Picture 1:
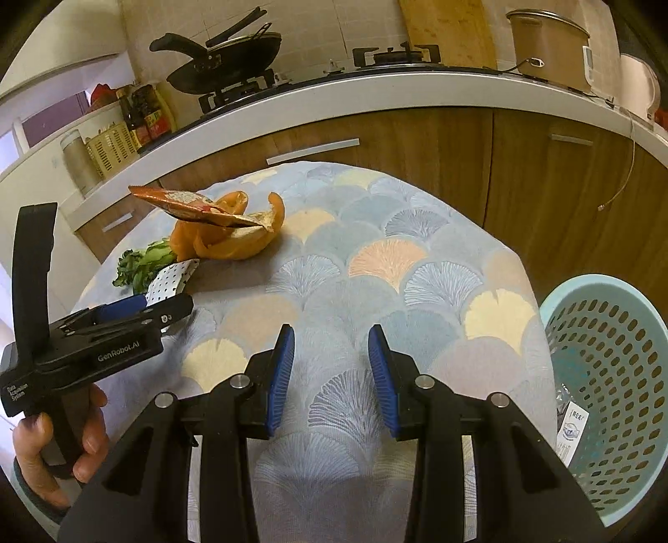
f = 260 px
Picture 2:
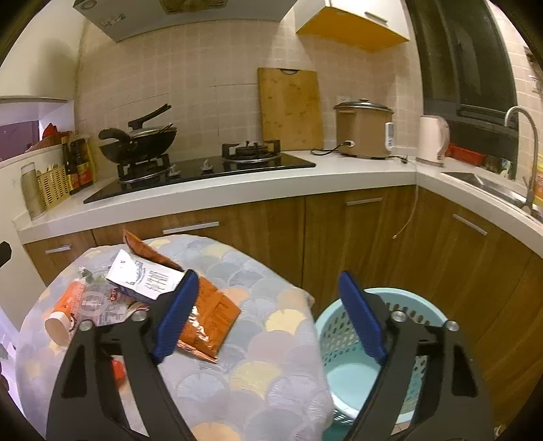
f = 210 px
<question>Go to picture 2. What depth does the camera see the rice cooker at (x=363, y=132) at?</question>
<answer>From the lens, the rice cooker at (x=363, y=132) is about 72 cm away.</answer>
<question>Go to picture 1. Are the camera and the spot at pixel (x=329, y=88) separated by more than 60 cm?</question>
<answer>No.</answer>
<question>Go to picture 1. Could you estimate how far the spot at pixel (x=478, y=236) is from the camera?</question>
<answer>The spot at pixel (x=478, y=236) appears at a camera distance of 19 cm.</answer>
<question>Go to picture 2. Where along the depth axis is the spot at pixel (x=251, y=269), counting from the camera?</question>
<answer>The depth of the spot at pixel (x=251, y=269) is 36 cm.</answer>
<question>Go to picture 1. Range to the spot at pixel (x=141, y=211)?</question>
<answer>By my estimate, the spot at pixel (x=141, y=211) is 42 cm from the camera.</answer>
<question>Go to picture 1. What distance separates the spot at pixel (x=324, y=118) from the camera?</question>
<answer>Relative to the camera, the spot at pixel (x=324, y=118) sits at a depth of 31 cm.</answer>
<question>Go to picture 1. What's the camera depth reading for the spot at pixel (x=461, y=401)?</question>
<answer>The spot at pixel (x=461, y=401) sits 7 cm from the camera.</answer>
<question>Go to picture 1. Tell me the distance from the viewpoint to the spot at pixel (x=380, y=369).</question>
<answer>The spot at pixel (x=380, y=369) is at a depth of 9 cm.</answer>
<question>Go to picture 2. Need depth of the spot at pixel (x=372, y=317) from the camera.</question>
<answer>The depth of the spot at pixel (x=372, y=317) is 7 cm.</answer>
